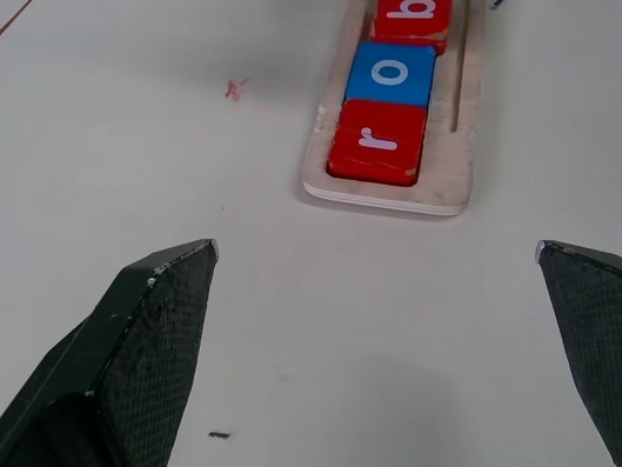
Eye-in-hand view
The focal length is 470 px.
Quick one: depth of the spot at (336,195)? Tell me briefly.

The camera is separated from the spot at (336,195) by 15.8 cm.

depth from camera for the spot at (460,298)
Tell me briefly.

Looking through the camera, the spot at (460,298) is about 14.0 cm away.

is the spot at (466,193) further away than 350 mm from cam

No

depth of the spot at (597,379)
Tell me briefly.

Seen from the camera, the spot at (597,379) lies at a depth of 7.9 cm.

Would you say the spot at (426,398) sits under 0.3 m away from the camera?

Yes

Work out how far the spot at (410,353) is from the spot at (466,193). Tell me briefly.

distance from the spot at (410,353) to the spot at (466,193) is roughly 5.7 cm

